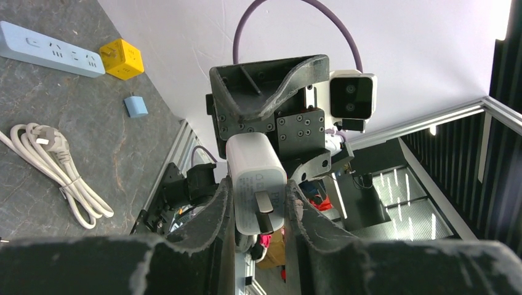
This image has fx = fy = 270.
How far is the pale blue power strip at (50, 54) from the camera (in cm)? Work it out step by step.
Real size ≈ 5.0 cm
Opposite edges: (47, 67), (55, 38)
Size in pixels = sqrt((55 - 47)^2 + (67 - 38)^2) = 30 px
Depth = focal length * real size / size in pixels = 270 * 5.0 / 30 = 45.0 cm
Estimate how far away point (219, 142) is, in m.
0.231
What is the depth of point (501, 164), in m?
2.595
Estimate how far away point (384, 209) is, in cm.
383.1
